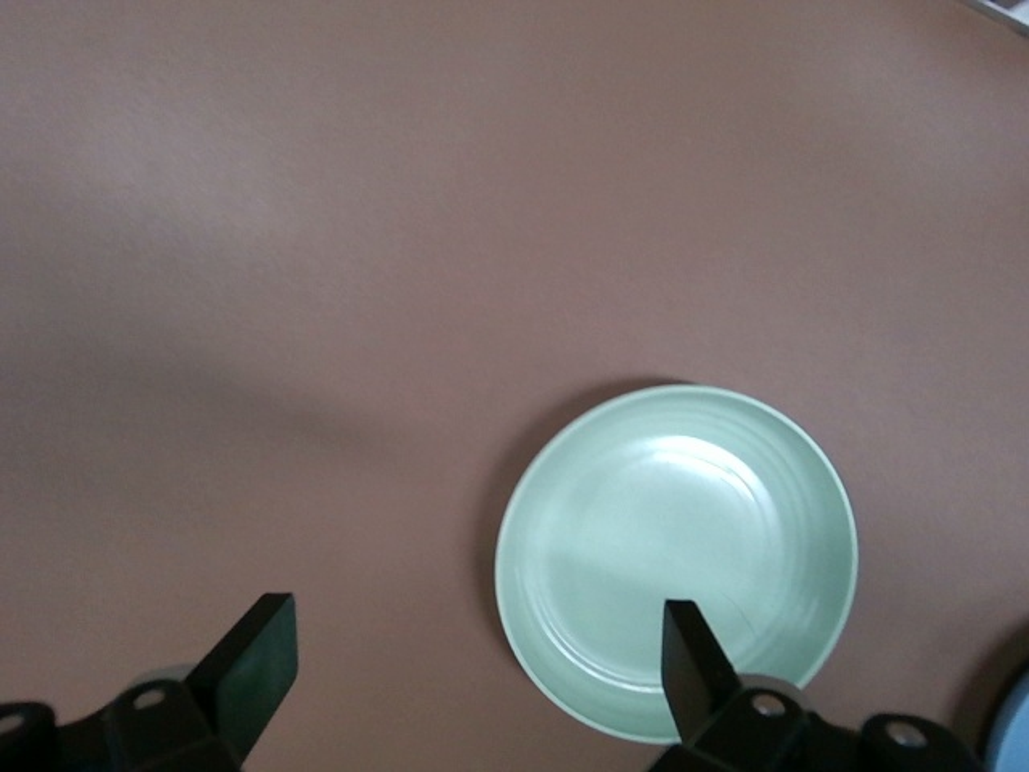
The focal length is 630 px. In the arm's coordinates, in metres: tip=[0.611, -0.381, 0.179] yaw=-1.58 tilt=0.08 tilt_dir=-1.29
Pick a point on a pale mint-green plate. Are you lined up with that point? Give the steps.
Pale mint-green plate: at (680, 491)
Going straight down, the gripper lands at: (476, 484)
Gap right in the picture ~ 0.114 m
Gap up in the picture ~ -0.008 m
Picture right, in the arm's axes = (cos(yaw), sin(yaw)) = (cos(-1.58), sin(-1.58)) = (-0.009, -1.000)
Picture up, in the arm's axes = (-sin(yaw), cos(yaw)) = (1.000, -0.009)
Move = gap right * picture right + gap up * picture up = 0.114 * (-0.009, -1.000) + (-0.008) * (1.000, -0.009) = (-0.009, -0.114) m
Goal = tip + move = (0.611, -0.381) + (-0.009, -0.114) = (0.602, -0.495) m
Length of the move = sqrt((-0.009)**2 + (-0.114)**2) = 0.114 m
Lined up (within 0.02 m)? 0.114 >= 0.02, so no
